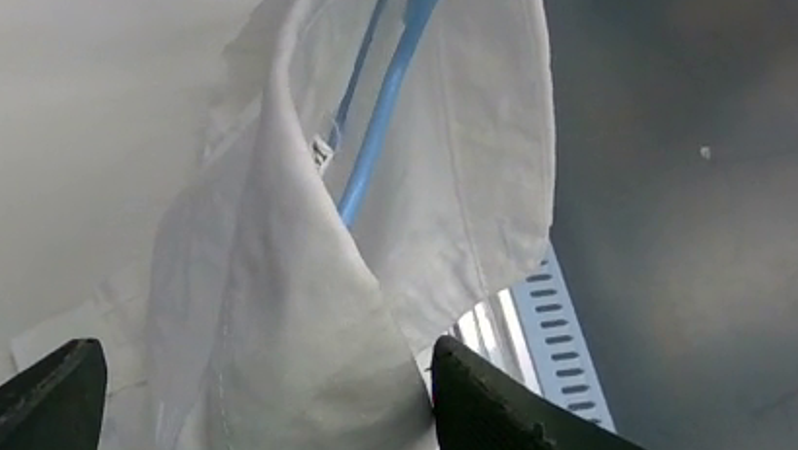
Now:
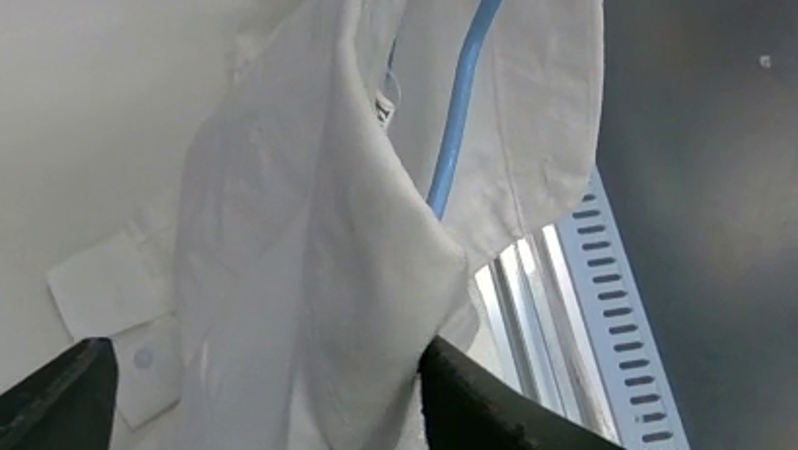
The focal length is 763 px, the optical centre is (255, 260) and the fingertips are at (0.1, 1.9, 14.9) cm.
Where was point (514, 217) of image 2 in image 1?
[476, 278]
